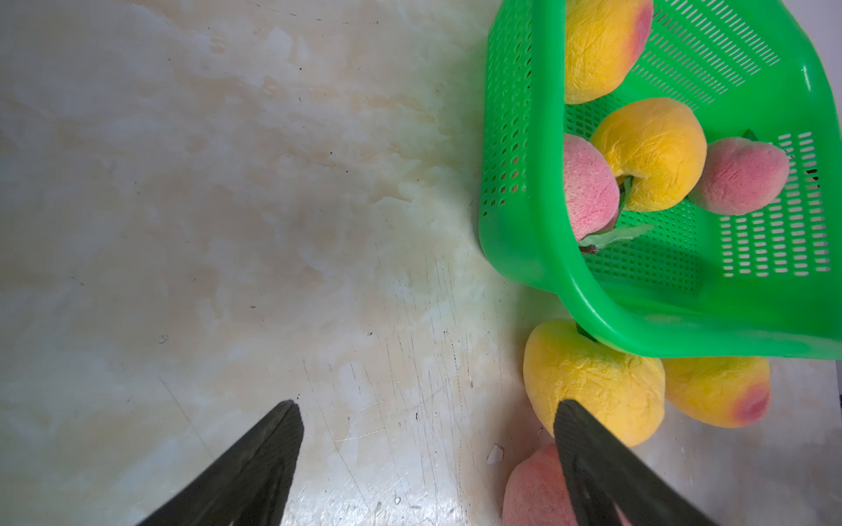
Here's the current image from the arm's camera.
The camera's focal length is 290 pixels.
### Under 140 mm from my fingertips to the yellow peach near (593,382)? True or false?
True.

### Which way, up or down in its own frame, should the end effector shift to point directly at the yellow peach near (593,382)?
Down.

